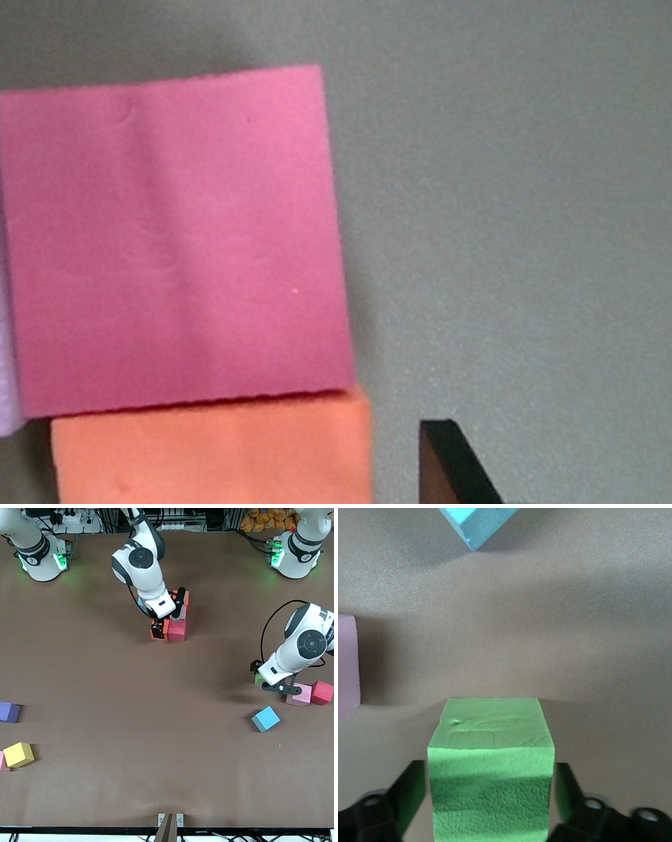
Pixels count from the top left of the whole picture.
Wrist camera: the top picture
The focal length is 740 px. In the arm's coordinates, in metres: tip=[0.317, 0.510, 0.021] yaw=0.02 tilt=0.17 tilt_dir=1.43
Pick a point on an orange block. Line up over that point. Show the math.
Orange block: at (212, 478)
Going straight down, the gripper lands at: (206, 432)
Offset right in the image ≈ 0.003 m
Offset up in the image ≈ 0.003 m
Image right, in the arm's axes = (cos(yaw), sin(yaw)) = (cos(0.02), sin(0.02)) = (1.000, 0.020)
Image up, in the arm's axes = (-sin(yaw), cos(yaw)) = (-0.020, 1.000)
Move = offset right * image right + offset up * image up = 0.003 * (1.000, 0.020) + 0.003 * (-0.020, 1.000) = (0.003, 0.003) m
New position = tip + move = (0.317, 0.510) + (0.003, 0.003) = (0.320, 0.513) m
Length of the move = sqrt(0.003^2 + 0.003^2) = 0.004 m
Lined up to begin with (within 0.02 m)? 0.004 < 0.02, so yes
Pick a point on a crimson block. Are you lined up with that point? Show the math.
Crimson block: at (167, 239)
Going straight down, the gripper lands at: (206, 432)
Offset right in the image ≈ -0.005 m
Offset up in the image ≈ 0.045 m
Image right, in the arm's axes = (cos(yaw), sin(yaw)) = (cos(0.02), sin(0.02)) = (1.000, 0.020)
Image up, in the arm's axes = (-sin(yaw), cos(yaw)) = (-0.020, 1.000)
Move = offset right * image right + offset up * image up = -0.005 * (1.000, 0.020) + 0.045 * (-0.020, 1.000) = (-0.006, 0.045) m
New position = tip + move = (0.317, 0.510) + (-0.006, 0.045) = (0.311, 0.555) m
Length of the move = sqrt((-0.006)^2 + 0.045^2) = 0.045 m
Lined up (within 0.02 m)? 0.045 >= 0.02, so no
